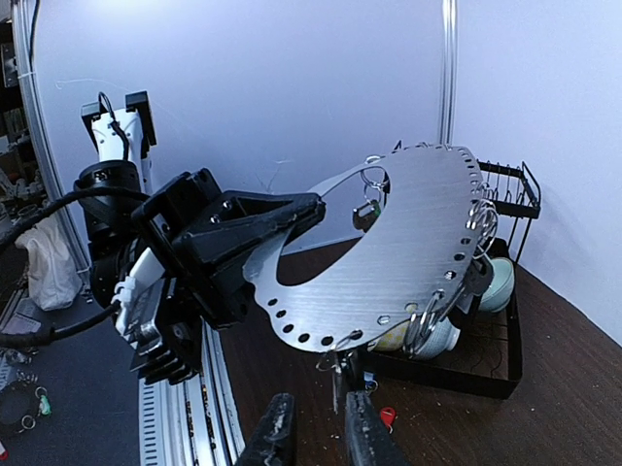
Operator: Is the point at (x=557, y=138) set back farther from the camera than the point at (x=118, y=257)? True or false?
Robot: true
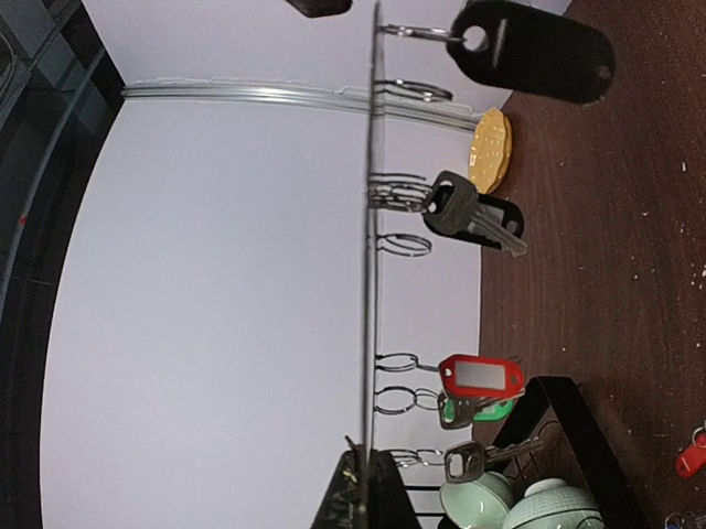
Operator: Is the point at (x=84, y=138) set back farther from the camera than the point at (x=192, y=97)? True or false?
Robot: true
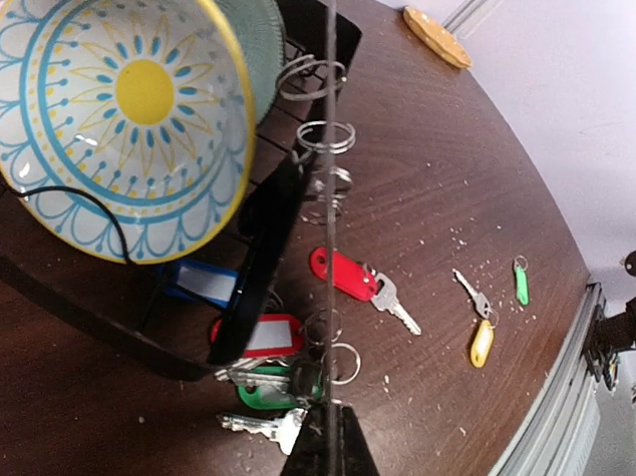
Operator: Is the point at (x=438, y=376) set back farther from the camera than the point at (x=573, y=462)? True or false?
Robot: false
